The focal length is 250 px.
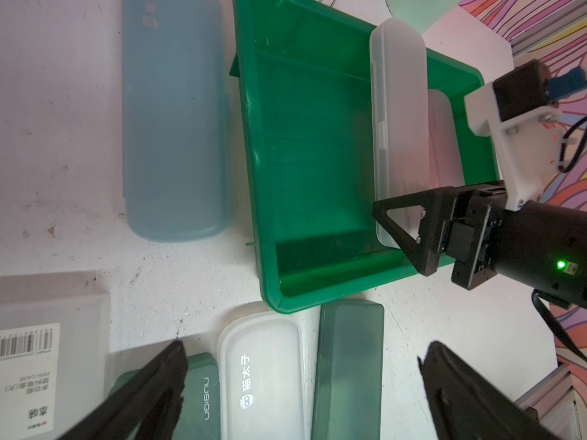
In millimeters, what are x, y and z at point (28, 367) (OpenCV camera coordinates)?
(-146, 76, 144)

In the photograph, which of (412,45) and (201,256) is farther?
(412,45)

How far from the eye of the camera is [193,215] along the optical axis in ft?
0.648

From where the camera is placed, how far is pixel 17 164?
16.8 cm

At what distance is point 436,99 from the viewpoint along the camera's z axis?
357 mm

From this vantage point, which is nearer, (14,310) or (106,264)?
(14,310)

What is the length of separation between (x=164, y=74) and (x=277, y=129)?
0.104 m

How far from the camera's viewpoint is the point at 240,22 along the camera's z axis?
7.26 inches

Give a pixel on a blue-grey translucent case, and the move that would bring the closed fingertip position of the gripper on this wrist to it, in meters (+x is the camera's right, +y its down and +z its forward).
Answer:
(175, 133), offset (-0.096, -0.113, 0.101)

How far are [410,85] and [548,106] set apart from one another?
118mm

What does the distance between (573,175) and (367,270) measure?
639 mm

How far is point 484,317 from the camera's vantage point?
0.396m

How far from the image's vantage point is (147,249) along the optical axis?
0.196 meters

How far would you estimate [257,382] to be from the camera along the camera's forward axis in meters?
0.206

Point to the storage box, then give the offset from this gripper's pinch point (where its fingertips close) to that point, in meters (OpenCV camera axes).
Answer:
(267, 190), offset (-0.023, -0.069, 0.085)

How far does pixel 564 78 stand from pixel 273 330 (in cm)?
27.4

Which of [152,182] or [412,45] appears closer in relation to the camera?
[152,182]

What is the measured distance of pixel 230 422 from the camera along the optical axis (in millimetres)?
194

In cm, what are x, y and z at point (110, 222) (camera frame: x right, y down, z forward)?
(-13.5, 0.2, 18.7)
